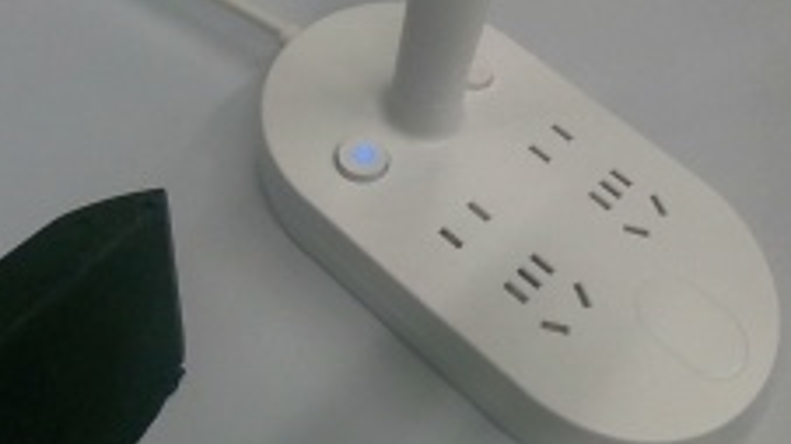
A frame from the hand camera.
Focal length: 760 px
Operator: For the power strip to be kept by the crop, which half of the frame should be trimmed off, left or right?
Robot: left
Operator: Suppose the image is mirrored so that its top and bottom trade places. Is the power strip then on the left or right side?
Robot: right
